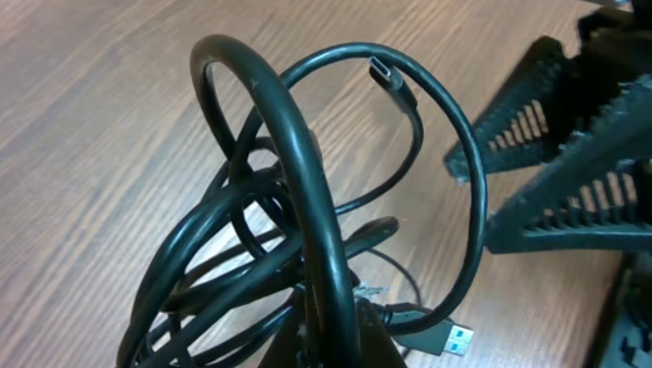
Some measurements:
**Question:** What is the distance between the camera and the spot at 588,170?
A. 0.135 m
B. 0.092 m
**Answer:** A

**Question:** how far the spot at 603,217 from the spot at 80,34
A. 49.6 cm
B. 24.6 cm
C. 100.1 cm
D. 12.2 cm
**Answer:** A

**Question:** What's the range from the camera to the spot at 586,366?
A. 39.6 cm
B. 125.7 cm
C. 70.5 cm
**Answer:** A

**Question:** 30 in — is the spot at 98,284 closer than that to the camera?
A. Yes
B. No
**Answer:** A

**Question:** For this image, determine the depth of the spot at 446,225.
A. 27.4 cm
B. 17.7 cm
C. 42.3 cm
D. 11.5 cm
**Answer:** C

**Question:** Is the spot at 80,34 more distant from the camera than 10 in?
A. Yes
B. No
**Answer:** A

